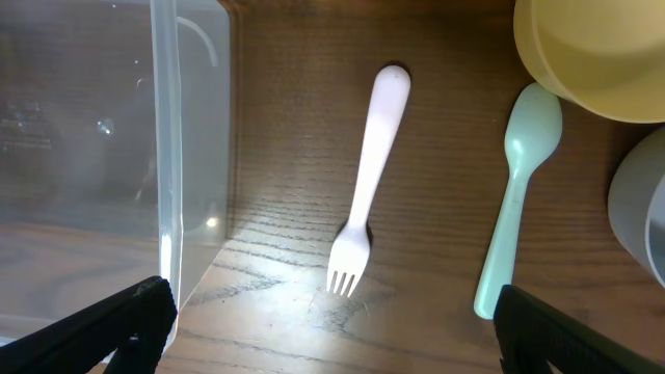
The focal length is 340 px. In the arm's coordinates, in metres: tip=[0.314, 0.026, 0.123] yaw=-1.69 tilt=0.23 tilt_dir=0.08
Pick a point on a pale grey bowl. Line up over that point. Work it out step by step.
Pale grey bowl: pixel (642, 208)
Spot straight below the gripper: (339, 197)
Offset right in the picture: about 0.159 m
Offset up in the picture: about 0.008 m (measured parallel to the ground, though from here the point appears below the landing spot)
Picture right, in the arm's axes = (cos(yaw), sin(yaw)) = (cos(-1.69), sin(-1.69)) = (-0.119, -0.993)
Picture up, in the arm's axes = (-sin(yaw), cos(yaw)) = (0.993, -0.119)
Move = offset right * picture right + offset up * picture up = 0.159 * (-0.119, -0.993) + 0.008 * (0.993, -0.119) = (-0.011, -0.159) m
New position = tip + move = (0.314, 0.026) + (-0.011, -0.159) = (0.303, -0.133) m
Length of the move = sqrt((-0.011)^2 + (-0.159)^2) = 0.159 m
Lined up already (within 0.02 m)? 0.159 >= 0.02, so no
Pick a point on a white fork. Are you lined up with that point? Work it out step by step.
White fork: pixel (366, 178)
Spot straight below the gripper: (339, 197)
Offset right in the picture: about 0.016 m
Offset up in the picture: about 0.014 m
Picture right, in the arm's axes = (cos(yaw), sin(yaw)) = (cos(-1.69), sin(-1.69)) = (-0.119, -0.993)
Picture up, in the arm's axes = (-sin(yaw), cos(yaw)) = (0.993, -0.119)
Move = offset right * picture right + offset up * picture up = 0.016 * (-0.119, -0.993) + 0.014 * (0.993, -0.119) = (0.012, -0.018) m
New position = tip + move = (0.314, 0.026) + (0.012, -0.018) = (0.326, 0.008) m
Length of the move = sqrt(0.012^2 + (-0.018)^2) = 0.022 m
Lined up (within 0.02 m)? 0.022 >= 0.02, so no
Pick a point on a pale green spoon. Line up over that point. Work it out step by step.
Pale green spoon: pixel (516, 197)
Spot straight below the gripper: (339, 197)
Offset right in the picture: about 0.113 m
Offset up in the picture: about 0.004 m
Picture right, in the arm's axes = (cos(yaw), sin(yaw)) = (cos(-1.69), sin(-1.69)) = (-0.119, -0.993)
Picture up, in the arm's axes = (-sin(yaw), cos(yaw)) = (0.993, -0.119)
Move = offset right * picture right + offset up * picture up = 0.113 * (-0.119, -0.993) + 0.004 * (0.993, -0.119) = (-0.009, -0.113) m
New position = tip + move = (0.314, 0.026) + (-0.009, -0.113) = (0.305, -0.087) m
Length of the move = sqrt((-0.009)^2 + (-0.113)^2) = 0.113 m
Lined up already (within 0.02 m)? 0.113 >= 0.02, so no
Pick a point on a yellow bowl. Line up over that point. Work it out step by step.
Yellow bowl: pixel (592, 52)
Spot straight below the gripper: (339, 197)
Offset right in the picture: about 0.147 m
Offset up in the picture: about 0.092 m
Picture right, in the arm's axes = (cos(yaw), sin(yaw)) = (cos(-1.69), sin(-1.69)) = (-0.119, -0.993)
Picture up, in the arm's axes = (-sin(yaw), cos(yaw)) = (0.993, -0.119)
Move = offset right * picture right + offset up * picture up = 0.147 * (-0.119, -0.993) + 0.092 * (0.993, -0.119) = (0.074, -0.157) m
New position = tip + move = (0.314, 0.026) + (0.074, -0.157) = (0.388, -0.131) m
Length of the move = sqrt(0.074^2 + (-0.157)^2) = 0.174 m
Lined up already (within 0.02 m)? 0.174 >= 0.02, so no
